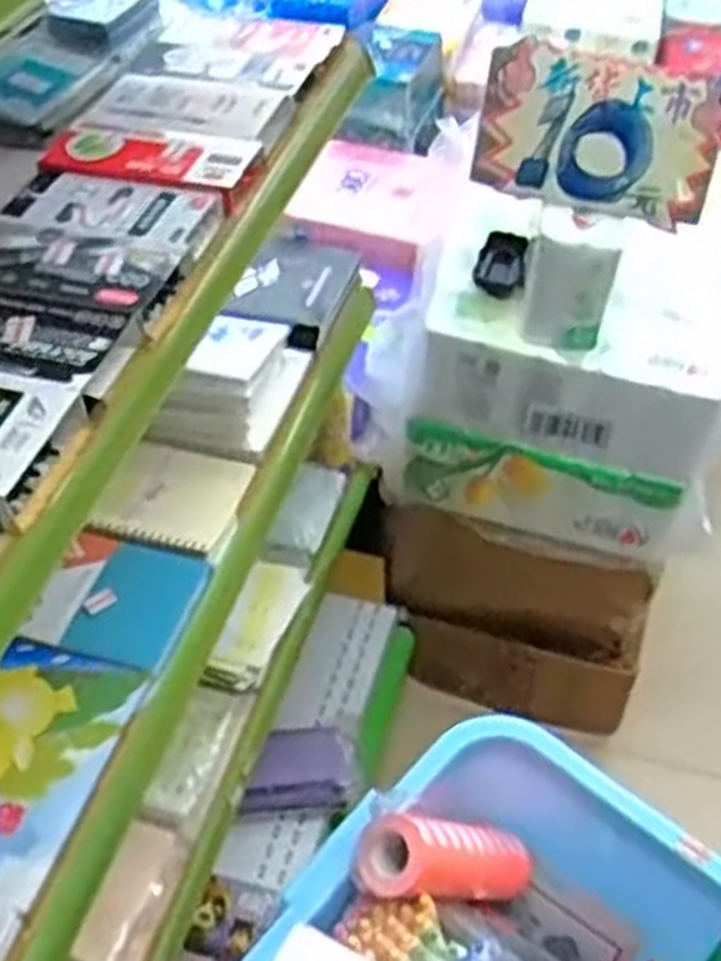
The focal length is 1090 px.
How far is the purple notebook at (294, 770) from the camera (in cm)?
139.0
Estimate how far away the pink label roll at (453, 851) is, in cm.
82.9
